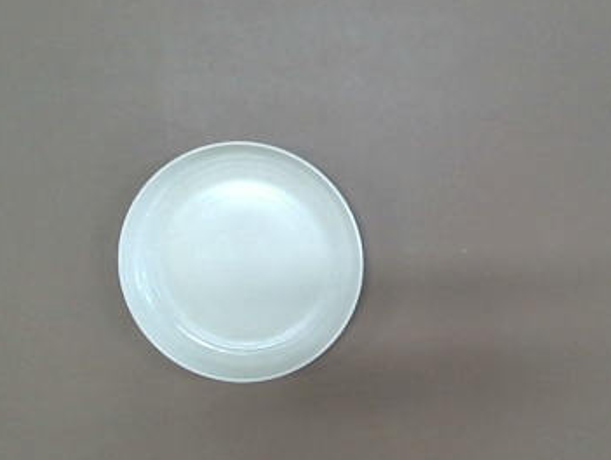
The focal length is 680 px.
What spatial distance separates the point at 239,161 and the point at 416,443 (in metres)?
0.29

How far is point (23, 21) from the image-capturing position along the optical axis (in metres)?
0.57

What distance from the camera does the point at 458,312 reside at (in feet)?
1.86

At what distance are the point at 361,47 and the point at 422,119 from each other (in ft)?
0.25

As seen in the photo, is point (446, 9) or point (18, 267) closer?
point (446, 9)

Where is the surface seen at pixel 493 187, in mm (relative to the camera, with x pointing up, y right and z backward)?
(36, 158, -554)

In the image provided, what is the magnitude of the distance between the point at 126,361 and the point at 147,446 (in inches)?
3.13

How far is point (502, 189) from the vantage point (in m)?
0.55

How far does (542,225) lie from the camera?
55.5 centimetres

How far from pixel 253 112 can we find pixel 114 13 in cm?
13.6

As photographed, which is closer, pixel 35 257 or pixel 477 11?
pixel 477 11

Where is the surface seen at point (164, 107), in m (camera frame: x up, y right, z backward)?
(0.100, -0.114, -0.566)

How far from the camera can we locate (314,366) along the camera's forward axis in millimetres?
582

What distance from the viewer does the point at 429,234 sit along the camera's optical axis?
56.2cm

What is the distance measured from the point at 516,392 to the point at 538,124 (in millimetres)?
231

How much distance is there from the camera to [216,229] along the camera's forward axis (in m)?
0.57

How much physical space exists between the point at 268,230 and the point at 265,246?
0.01 meters

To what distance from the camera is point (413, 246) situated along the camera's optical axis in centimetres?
56.4

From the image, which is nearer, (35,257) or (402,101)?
(402,101)

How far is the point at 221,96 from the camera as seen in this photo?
0.56 m

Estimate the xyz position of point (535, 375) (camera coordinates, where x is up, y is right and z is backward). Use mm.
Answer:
(-127, 200, -569)
